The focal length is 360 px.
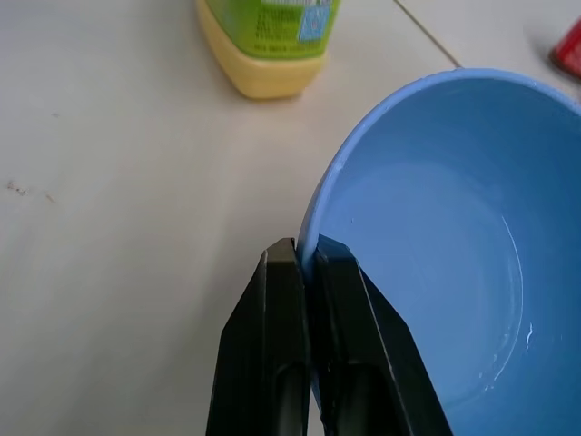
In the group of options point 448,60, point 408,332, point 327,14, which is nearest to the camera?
point 408,332

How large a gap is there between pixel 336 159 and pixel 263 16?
140 mm

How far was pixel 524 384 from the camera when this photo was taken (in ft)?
0.458

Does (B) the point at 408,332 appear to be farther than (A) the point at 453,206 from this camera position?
No

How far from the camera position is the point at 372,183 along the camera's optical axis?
128 millimetres

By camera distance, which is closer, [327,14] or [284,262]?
[284,262]

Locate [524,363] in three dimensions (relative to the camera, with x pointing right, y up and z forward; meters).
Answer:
(0.096, -0.059, 0.143)

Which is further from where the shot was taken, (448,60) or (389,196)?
(448,60)

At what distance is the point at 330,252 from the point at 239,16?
0.166 meters

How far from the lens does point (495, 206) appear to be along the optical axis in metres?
0.147

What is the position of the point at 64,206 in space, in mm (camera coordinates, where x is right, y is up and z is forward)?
(-107, 5, 173)

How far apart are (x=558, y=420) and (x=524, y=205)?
0.081 m

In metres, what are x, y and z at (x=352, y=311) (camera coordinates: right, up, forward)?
(0.012, -0.017, 0.064)

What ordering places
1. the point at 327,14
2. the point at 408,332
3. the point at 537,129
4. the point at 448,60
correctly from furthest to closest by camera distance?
the point at 448,60
the point at 327,14
the point at 537,129
the point at 408,332

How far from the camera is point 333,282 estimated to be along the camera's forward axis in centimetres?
7.0

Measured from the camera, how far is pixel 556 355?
0.140m

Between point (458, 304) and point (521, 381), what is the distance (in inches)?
1.54

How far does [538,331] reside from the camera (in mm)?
145

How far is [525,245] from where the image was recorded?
150 millimetres

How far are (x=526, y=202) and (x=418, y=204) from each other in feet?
0.159

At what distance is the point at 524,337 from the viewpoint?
0.146 metres

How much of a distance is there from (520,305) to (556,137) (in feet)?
0.231

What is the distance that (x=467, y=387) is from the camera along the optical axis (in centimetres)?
13.8
